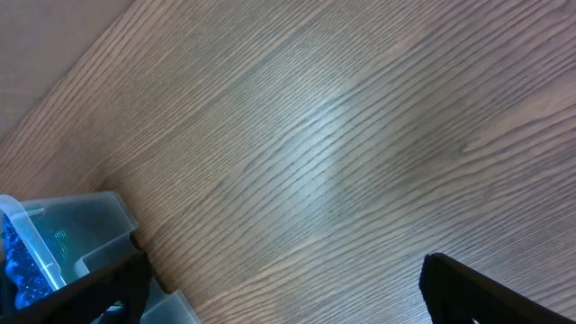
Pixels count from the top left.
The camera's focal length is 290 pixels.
Question: Tell me which way, left or right, the TCP should go for the sparkly cloth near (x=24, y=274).
Options: left | right
Answer: left

Question: Could you estimate how far the container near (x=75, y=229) is from the camera?
Options: 90 millimeters | 173 millimeters | 331 millimeters
Answer: 331 millimeters

Question: Please tell me if, in the camera image, the end effector must shift up or down to be aimed at the sparkly cloth.
Options: up | down
Answer: down

Question: how much left or right till im lined up with the container
Options: left: 242 millimeters | right: 242 millimeters
Answer: left: 242 millimeters

Question: 360 millimeters forward along the gripper axis — would that still leave it short of the sparkly cloth?
Options: Yes | No
Answer: No

